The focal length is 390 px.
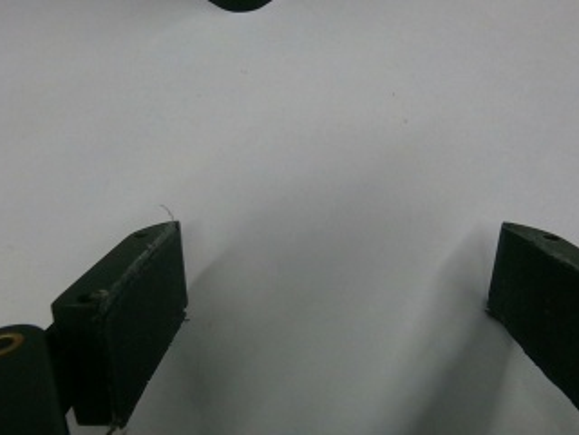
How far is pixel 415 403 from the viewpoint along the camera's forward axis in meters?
0.092

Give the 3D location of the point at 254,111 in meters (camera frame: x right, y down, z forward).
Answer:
(-0.012, -0.037, 0.139)

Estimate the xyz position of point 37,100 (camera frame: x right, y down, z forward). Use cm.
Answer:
(-9.1, -4.2, 14.4)

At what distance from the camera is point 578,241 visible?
99 millimetres

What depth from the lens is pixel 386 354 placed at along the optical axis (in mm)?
101

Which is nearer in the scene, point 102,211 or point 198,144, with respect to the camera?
point 102,211

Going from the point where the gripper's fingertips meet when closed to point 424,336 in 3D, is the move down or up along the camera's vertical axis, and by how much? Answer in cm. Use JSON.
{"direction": "down", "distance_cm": 2.4}

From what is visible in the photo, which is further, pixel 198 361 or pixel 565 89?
pixel 565 89

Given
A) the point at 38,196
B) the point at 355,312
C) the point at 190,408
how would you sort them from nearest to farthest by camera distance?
the point at 190,408
the point at 355,312
the point at 38,196

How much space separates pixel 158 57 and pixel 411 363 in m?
0.139

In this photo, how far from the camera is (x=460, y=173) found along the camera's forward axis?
0.405ft

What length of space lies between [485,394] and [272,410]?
0.158 ft

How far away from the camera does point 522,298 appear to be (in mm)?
75

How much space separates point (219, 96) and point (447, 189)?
8.5 centimetres

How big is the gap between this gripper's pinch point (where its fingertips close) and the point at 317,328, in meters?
0.028

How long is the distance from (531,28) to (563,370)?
145 mm

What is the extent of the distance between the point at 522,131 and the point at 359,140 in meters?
0.057

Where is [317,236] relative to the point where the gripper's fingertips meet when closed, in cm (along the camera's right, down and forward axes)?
(-0.5, -0.2, 0.4)

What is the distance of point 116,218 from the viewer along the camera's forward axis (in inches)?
4.19

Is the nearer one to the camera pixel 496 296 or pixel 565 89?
pixel 496 296

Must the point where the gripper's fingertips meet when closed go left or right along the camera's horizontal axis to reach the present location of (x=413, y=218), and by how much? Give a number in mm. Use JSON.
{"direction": "right", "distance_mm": 24}

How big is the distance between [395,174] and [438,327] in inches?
2.00

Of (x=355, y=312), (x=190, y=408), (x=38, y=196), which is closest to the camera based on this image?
(x=190, y=408)

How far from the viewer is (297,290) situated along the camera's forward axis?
0.110 metres

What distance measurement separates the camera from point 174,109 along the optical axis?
5.52 inches

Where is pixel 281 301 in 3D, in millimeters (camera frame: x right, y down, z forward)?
(-2, 23, 108)

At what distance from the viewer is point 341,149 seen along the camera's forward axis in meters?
0.131
